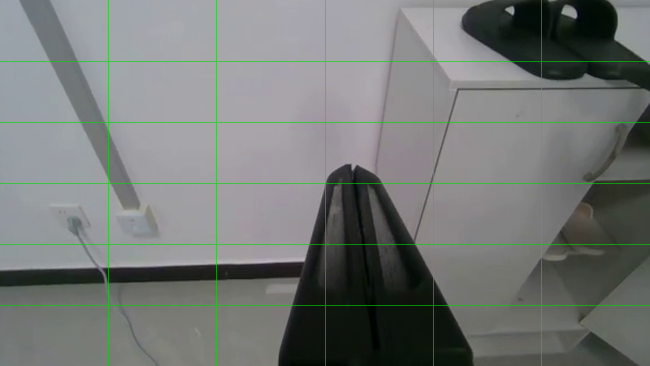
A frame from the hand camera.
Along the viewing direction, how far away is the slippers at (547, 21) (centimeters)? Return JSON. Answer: {"result_cm": 45.0}
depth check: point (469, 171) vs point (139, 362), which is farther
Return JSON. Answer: {"result": "point (139, 362)"}
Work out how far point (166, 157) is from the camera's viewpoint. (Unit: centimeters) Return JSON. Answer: {"result_cm": 72.7}
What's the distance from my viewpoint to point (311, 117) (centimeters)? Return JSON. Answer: {"result_cm": 69.6}
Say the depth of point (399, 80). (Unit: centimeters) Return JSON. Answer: {"result_cm": 58.1}
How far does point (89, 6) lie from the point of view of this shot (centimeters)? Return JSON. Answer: {"result_cm": 54.3}
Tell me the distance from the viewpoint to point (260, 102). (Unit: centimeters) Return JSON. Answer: {"result_cm": 67.0}
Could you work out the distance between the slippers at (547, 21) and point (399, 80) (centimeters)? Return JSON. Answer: {"result_cm": 20.8}
